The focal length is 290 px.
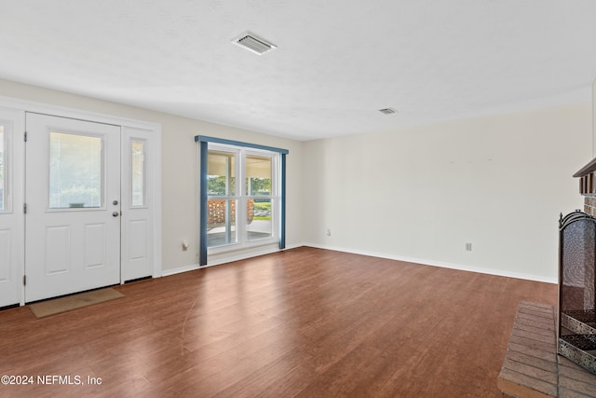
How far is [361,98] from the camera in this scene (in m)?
3.76

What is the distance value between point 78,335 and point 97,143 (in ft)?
7.78

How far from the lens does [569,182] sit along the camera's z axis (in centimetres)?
390

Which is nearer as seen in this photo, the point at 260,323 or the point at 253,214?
the point at 260,323

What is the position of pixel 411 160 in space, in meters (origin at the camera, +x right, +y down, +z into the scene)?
(2.03, -0.69, 5.28)

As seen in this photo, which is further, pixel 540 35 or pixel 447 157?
pixel 447 157

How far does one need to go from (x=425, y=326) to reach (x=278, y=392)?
157 cm

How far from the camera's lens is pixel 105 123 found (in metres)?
3.83

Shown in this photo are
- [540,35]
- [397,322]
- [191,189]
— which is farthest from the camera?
[191,189]

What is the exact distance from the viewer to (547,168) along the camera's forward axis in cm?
404

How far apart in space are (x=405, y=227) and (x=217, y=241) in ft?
11.2

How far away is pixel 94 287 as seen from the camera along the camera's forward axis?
3.74 m

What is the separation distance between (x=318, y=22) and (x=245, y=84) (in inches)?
55.1

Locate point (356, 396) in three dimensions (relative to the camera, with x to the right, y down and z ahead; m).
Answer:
(0.35, 1.18, 1.76)

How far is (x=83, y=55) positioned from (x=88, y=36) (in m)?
0.41

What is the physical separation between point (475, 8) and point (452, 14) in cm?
13

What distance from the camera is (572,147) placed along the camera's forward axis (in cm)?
388

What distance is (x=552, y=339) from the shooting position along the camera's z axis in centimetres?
188

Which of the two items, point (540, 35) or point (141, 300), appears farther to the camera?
point (141, 300)

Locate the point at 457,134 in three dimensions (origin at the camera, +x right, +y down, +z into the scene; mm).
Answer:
(2587, -1041, 4758)

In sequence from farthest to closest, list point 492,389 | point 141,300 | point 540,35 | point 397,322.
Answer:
point 141,300
point 397,322
point 540,35
point 492,389

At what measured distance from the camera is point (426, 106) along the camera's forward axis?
13.4 feet

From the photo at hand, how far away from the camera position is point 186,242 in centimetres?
468
